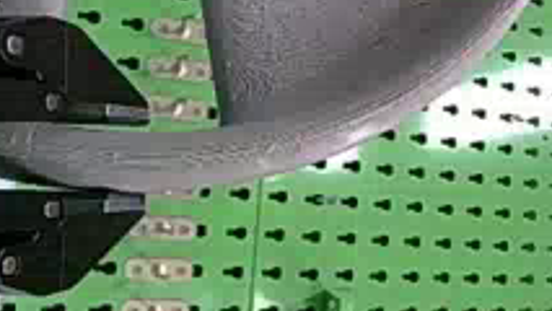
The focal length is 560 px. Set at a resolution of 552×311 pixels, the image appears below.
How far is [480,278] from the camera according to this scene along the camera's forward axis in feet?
2.555

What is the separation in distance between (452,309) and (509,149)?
0.845 ft

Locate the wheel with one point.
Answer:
[312, 136]

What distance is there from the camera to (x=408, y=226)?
76.3 cm

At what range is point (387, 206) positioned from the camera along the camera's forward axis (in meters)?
0.777

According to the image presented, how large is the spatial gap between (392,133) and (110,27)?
385mm

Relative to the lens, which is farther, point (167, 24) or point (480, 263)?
point (480, 263)

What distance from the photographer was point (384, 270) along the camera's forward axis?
0.752 meters

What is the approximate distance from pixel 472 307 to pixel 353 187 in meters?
0.250

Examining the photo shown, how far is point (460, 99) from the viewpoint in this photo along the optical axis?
31.38 inches

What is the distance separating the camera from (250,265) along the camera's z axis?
2.359 ft

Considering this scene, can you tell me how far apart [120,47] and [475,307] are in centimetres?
58.8

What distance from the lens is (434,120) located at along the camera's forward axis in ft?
2.577

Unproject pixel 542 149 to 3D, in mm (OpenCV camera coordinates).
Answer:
(414, -10, 817)

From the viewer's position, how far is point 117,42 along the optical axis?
710mm

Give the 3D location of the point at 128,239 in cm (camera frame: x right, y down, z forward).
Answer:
(-17.0, 9.9, 69.6)

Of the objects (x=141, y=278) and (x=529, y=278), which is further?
(x=529, y=278)

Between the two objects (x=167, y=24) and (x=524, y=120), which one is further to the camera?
(x=524, y=120)
